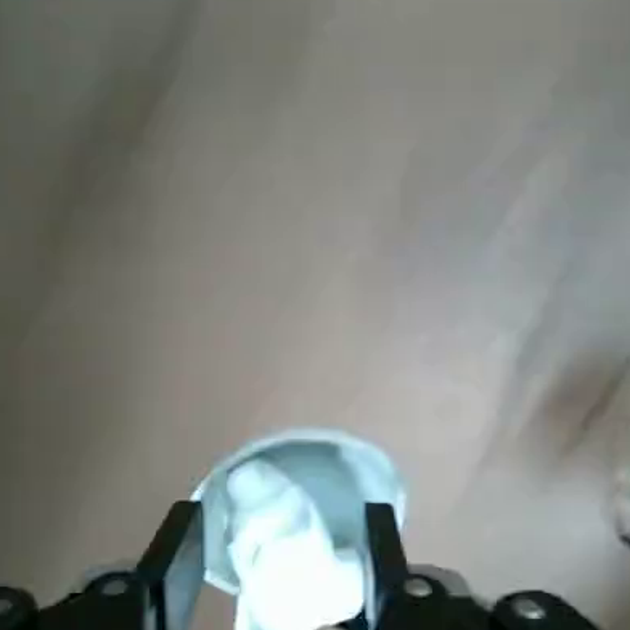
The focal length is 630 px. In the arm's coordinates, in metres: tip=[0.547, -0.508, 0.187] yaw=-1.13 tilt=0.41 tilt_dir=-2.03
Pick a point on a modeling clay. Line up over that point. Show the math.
Modeling clay: at (285, 564)
Spot straight below the gripper: (286, 534)
Gap right in the image ≈ -0.004 m
Gap up in the image ≈ 0.006 m, after correcting for the viewing angle (in raw pixels, the point is below the landing spot)
Image right, in the arm's axes = (cos(yaw), sin(yaw)) = (cos(-1.13), sin(-1.13)) = (0.427, -0.904)
Image up, in the arm's axes = (-sin(yaw), cos(yaw)) = (0.904, 0.427)
Move = gap right × image right + gap up × image up = -0.004 × (0.427, -0.904) + 0.006 × (0.904, 0.427) = (0.004, 0.006) m
Goal = tip + move = (0.547, -0.508) + (0.004, 0.006) = (0.551, -0.502) m
Distance to move = √(0.004² + 0.006²) = 0.007 m
Lined up to begin with (within 0.02 m)? 0.007 < 0.02, so yes
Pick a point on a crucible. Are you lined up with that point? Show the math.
Crucible: at (349, 476)
Spot straight below the gripper: (286, 534)
Gap right in the image ≈ 0.018 m
Gap up in the image ≈ 0.009 m
Image right, in the arm's axes = (cos(yaw), sin(yaw)) = (cos(-1.13), sin(-1.13)) = (0.427, -0.904)
Image up, in the arm's axes = (-sin(yaw), cos(yaw)) = (0.904, 0.427)
Move = gap right × image right + gap up × image up = 0.018 × (0.427, -0.904) + 0.009 × (0.904, 0.427) = (0.016, -0.012) m
Goal = tip + move = (0.547, -0.508) + (0.016, -0.012) = (0.563, -0.520) m
Distance to move = √(0.016² + (-0.012)²) = 0.02000 m
Lined up (within 0.02 m)? 0.02000 ≥ 0.02, so no
